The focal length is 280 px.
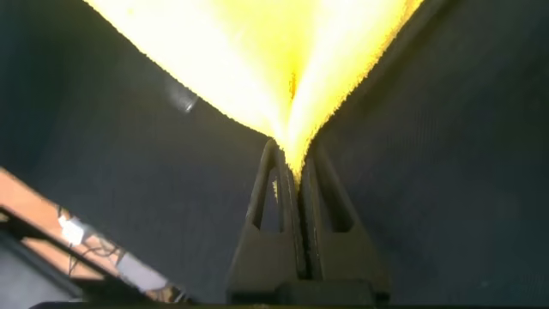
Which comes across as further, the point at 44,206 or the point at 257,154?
the point at 44,206

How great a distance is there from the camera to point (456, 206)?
16.9 cm

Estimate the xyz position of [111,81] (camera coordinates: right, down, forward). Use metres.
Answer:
(-0.111, -0.052, 0.189)

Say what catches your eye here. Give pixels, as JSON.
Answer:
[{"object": "yellow towel", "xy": [256, 51]}]

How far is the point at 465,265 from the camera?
0.585ft

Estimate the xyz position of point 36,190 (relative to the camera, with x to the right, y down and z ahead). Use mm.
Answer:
(-193, 27, 226)

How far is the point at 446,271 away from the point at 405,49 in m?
0.144

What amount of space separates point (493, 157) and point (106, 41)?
252 mm

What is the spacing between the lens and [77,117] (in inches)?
7.90

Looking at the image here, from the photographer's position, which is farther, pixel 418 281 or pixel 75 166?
pixel 75 166

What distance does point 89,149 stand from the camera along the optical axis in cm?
20.6

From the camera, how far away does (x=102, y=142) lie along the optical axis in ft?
0.662

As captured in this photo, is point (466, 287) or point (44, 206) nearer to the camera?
point (466, 287)

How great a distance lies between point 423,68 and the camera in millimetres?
155

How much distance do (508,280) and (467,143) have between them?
0.311ft

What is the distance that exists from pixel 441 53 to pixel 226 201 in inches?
6.27

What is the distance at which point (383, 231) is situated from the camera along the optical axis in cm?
17.9

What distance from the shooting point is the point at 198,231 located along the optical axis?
20.4cm
